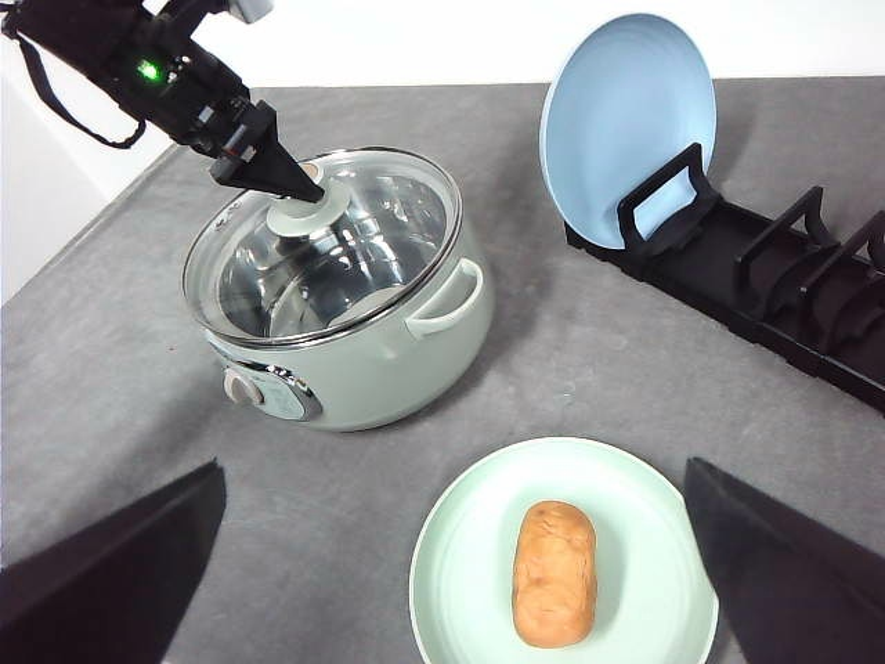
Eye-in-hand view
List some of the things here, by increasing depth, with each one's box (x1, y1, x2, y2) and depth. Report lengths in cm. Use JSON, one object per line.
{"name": "brown bread roll", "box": [512, 501, 597, 649], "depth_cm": 38.4}
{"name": "light green plate", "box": [409, 439, 718, 664], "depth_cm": 40.1}
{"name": "black dish rack", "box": [566, 144, 885, 414], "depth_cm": 51.3}
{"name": "light blue plate", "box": [539, 14, 716, 249], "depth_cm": 56.8}
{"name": "light green electric pot", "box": [184, 148, 494, 430], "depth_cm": 62.5}

